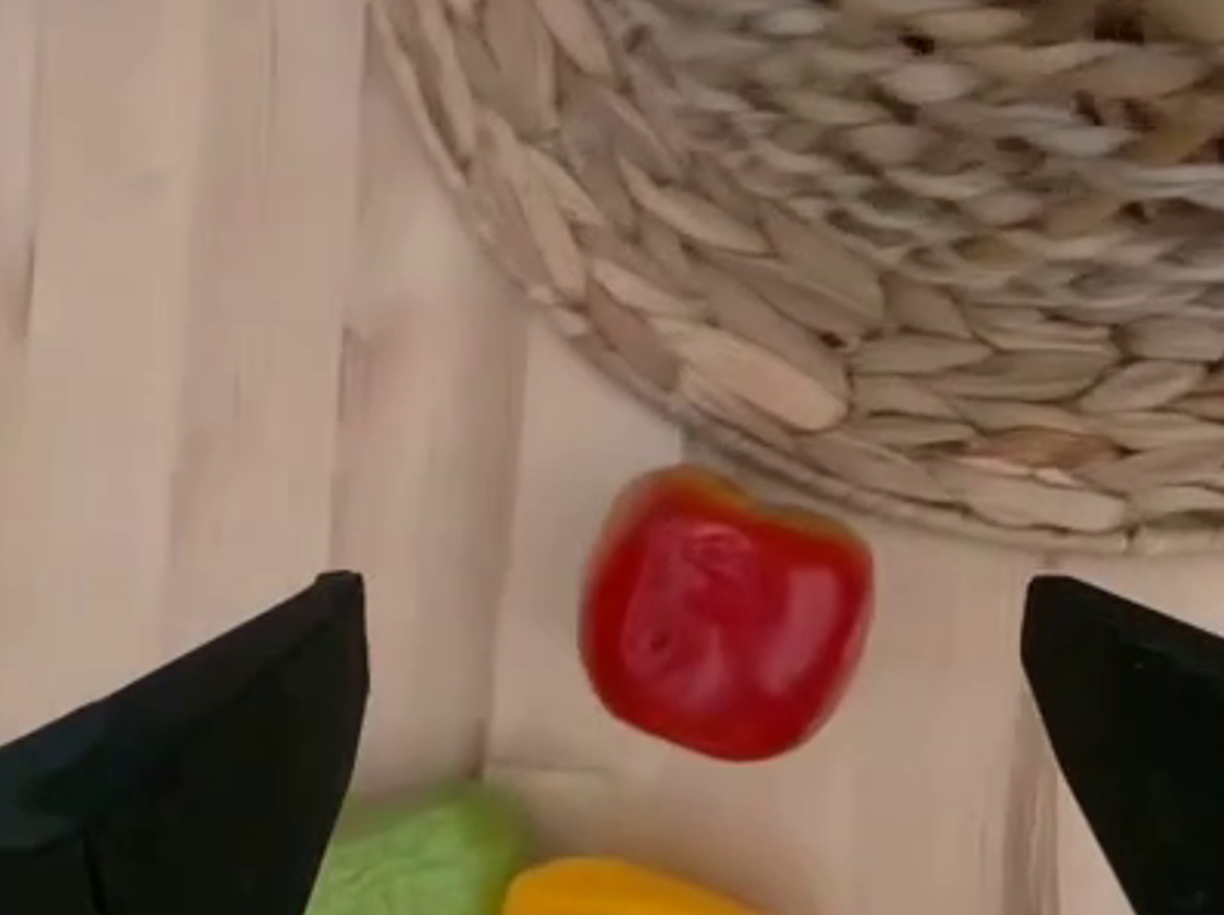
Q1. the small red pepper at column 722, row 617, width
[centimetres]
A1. About 5.9 centimetres, judging by the image.

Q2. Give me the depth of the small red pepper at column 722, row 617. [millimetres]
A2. Its depth is about 201 millimetres.

